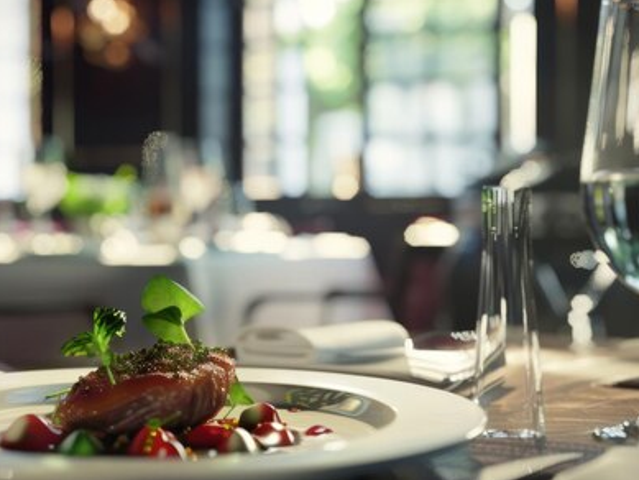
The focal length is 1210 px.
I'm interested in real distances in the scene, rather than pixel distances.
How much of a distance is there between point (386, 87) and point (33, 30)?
315cm

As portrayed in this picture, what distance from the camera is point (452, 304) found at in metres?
5.40

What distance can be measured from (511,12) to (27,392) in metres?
6.91

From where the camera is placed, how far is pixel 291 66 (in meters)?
8.36

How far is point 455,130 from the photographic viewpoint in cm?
769

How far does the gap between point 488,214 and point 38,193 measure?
173 inches

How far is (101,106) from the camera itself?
358 inches

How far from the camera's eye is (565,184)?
7.07 meters

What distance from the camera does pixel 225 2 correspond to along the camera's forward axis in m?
8.59

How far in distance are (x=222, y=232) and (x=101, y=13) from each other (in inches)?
202

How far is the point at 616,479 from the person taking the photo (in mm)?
521

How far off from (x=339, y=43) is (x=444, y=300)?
9.59 feet

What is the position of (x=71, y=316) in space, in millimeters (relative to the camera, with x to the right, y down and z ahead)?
(-878, 270, 4260)

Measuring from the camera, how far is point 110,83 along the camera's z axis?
906 cm

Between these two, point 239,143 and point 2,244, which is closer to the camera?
point 2,244

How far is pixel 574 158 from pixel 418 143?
110cm

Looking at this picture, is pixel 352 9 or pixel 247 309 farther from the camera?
pixel 352 9

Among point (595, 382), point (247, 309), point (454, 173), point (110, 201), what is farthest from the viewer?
point (454, 173)

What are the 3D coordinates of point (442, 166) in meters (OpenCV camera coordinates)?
(0.78, -0.46, 7.75)

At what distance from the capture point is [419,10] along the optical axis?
7.77 metres

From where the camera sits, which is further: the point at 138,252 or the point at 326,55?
the point at 326,55

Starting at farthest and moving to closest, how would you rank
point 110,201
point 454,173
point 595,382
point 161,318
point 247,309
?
point 454,173 → point 110,201 → point 247,309 → point 595,382 → point 161,318

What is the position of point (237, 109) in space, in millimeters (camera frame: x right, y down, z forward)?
(-581, -924, 8578)
